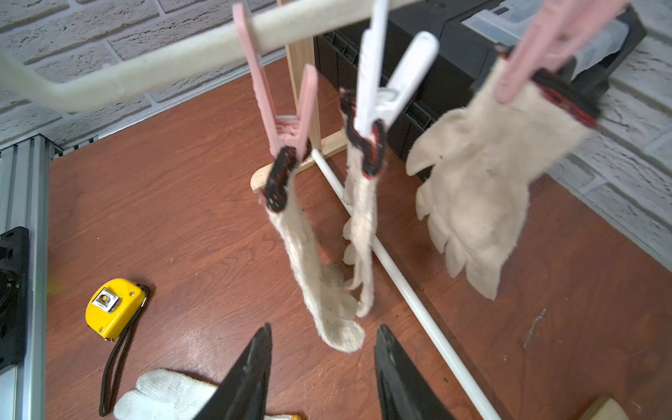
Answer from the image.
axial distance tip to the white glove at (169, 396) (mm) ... 75
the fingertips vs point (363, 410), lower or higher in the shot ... higher
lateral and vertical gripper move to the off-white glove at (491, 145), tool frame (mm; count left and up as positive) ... -114, 50
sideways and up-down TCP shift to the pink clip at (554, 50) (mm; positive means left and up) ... -114, 100
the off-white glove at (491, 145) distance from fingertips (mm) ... 161
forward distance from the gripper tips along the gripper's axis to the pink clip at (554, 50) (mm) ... 76
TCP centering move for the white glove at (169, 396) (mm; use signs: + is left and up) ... 165, -191
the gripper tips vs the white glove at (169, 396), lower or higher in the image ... higher
